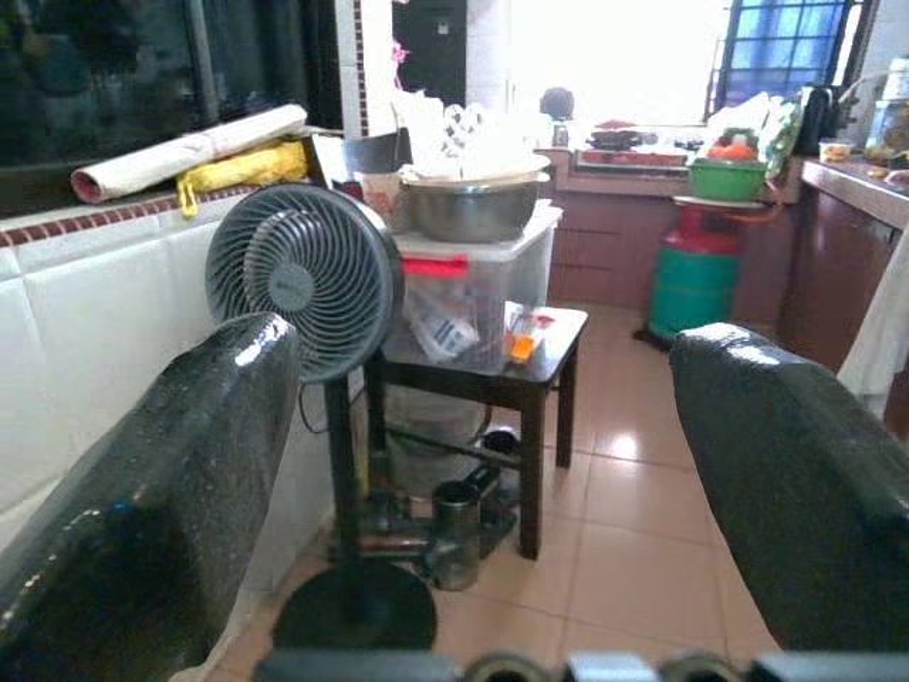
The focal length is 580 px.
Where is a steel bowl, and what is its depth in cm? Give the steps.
Position in the image: (459, 212)
Edges: (407, 216), (533, 206)
Apparent size = √((533 - 407)² + (216 - 206)²) = 126 px
True size ≈ 23.0 cm
Distance = focal length · true size / apparent size = 580 · 23.0 / 126 = 105.9 cm
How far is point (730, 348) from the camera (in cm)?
8.6
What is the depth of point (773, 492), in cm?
7.3
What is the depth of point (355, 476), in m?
0.936
